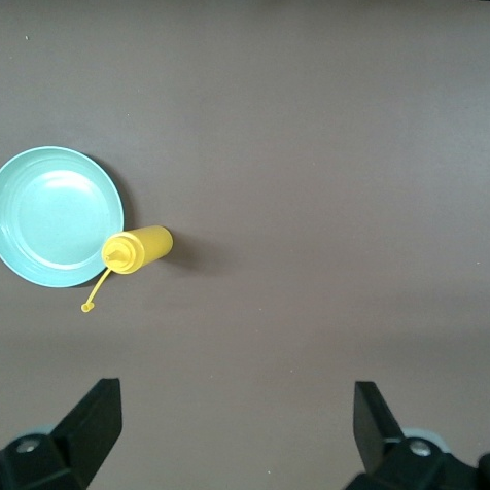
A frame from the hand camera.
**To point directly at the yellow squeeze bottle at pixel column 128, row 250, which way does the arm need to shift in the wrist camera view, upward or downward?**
up

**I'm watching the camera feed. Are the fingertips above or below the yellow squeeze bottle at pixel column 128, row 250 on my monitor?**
below

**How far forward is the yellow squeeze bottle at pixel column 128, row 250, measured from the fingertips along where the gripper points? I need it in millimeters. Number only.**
275

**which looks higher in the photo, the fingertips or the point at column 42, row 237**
the point at column 42, row 237

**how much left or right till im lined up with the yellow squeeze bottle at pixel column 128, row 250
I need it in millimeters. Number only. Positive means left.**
138

